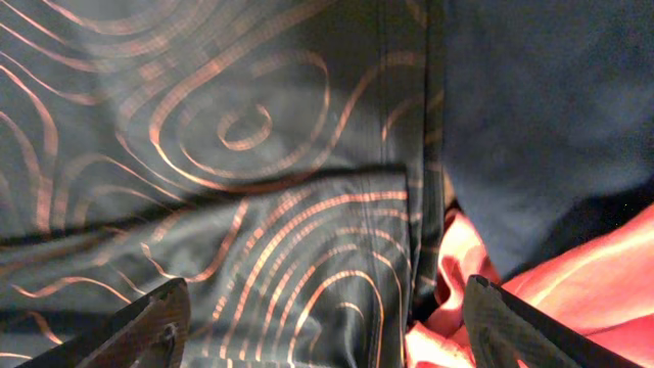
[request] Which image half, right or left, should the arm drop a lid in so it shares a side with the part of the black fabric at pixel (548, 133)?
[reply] Right.
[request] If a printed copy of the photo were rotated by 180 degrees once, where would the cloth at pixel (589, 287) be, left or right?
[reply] Left.
